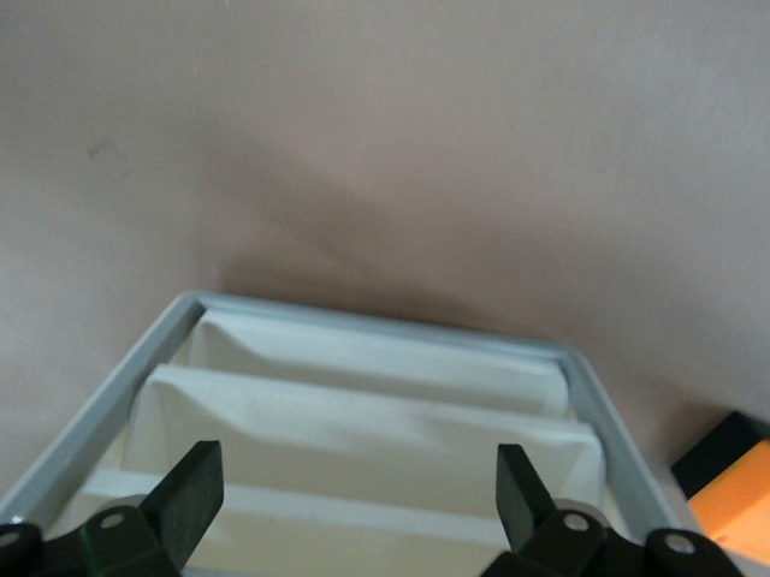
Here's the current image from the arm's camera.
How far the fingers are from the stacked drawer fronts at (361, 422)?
Measured from the fingertips, the stacked drawer fronts at (361, 422) is 94 mm away.
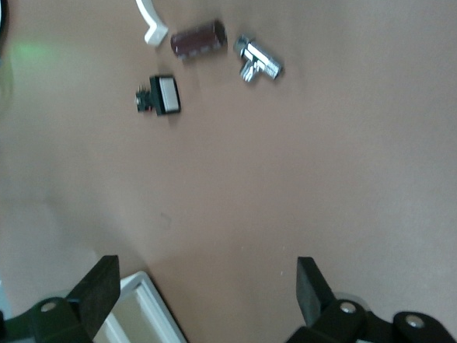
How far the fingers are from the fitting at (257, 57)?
Measured from the fingertips, the fitting at (257, 57) is 240 mm away.
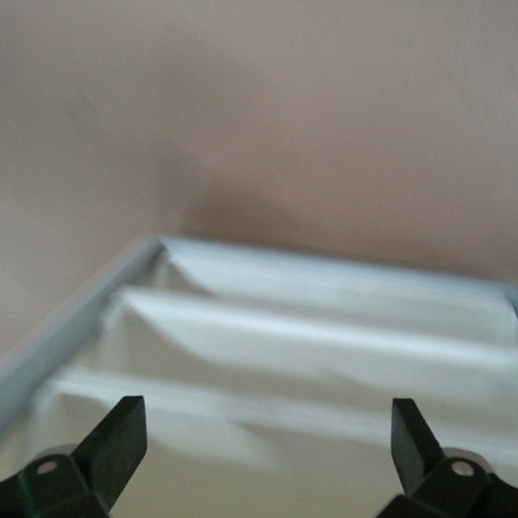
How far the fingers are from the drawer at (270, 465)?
Measured from the fingertips, the drawer at (270, 465) is 34 mm away.
